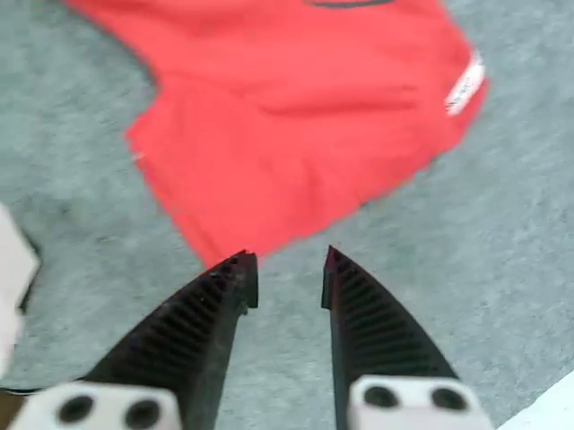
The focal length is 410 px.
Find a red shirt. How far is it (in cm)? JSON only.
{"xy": [296, 109], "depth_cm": 24.0}
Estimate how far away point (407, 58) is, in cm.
24.9
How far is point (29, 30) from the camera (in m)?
0.19
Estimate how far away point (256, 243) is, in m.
0.26
